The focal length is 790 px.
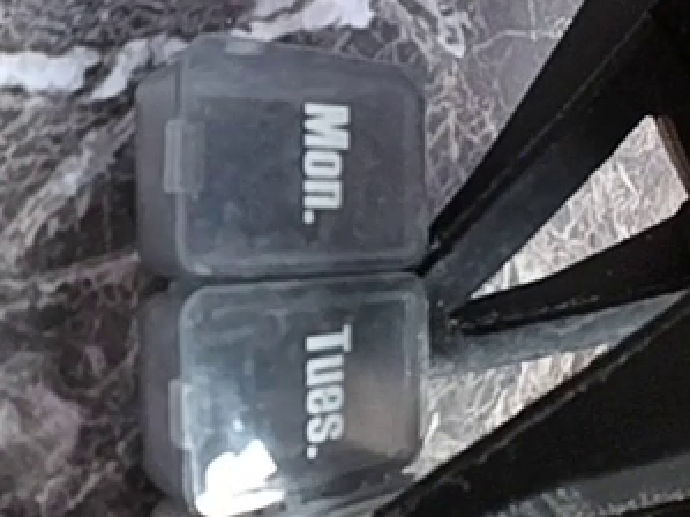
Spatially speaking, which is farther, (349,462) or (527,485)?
(349,462)

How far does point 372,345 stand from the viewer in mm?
106

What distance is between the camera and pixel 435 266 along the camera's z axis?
0.392ft

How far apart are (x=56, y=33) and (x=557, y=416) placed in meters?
0.079

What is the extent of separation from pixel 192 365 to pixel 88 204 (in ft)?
0.095

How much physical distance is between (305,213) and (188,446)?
0.032 metres

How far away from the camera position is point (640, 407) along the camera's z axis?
0.240 feet

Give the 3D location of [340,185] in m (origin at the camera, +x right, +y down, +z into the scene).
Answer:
(-0.001, -0.009, 0.102)

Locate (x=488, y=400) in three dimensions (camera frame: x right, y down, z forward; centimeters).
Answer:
(2.9, 2.9, 15.8)

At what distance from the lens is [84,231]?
0.335 ft

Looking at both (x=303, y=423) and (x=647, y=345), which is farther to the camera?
(x=303, y=423)

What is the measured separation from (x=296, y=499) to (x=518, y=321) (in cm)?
5.1

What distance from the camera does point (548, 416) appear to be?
0.270 ft

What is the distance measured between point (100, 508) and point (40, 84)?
0.194 ft

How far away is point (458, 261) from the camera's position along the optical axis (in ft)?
0.391

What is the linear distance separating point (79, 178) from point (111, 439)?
0.036m

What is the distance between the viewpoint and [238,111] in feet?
0.304

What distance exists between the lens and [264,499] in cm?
9.5

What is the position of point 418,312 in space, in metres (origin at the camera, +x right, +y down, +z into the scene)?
(0.010, 0.008, 0.112)

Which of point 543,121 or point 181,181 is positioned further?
point 543,121

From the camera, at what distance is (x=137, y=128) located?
0.097 m
